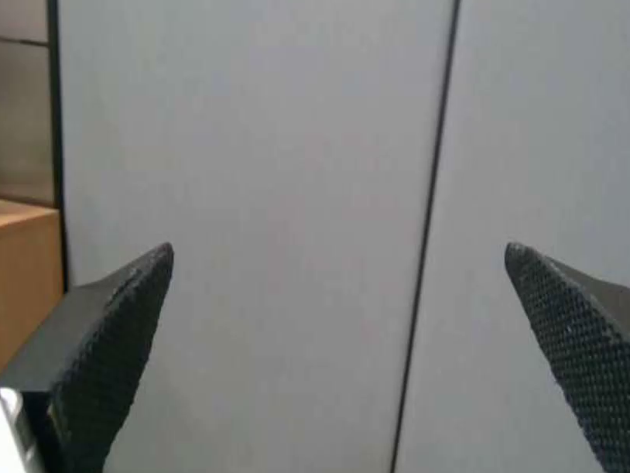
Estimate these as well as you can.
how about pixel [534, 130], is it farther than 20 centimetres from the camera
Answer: Yes
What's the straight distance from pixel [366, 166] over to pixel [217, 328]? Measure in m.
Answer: 0.275 metres
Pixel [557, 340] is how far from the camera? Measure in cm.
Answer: 10.2 centimetres
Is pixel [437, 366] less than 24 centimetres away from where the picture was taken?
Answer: No
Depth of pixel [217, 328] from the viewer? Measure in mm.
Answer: 540 millimetres
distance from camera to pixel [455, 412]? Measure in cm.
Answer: 48.5 centimetres
